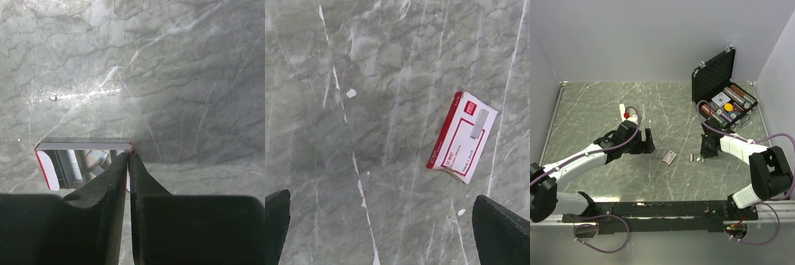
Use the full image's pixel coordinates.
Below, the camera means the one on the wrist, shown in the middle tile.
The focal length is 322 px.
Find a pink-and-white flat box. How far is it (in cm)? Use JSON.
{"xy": [461, 137], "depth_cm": 26.1}
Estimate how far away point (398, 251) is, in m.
0.269
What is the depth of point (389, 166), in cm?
25.3
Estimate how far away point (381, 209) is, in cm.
25.7
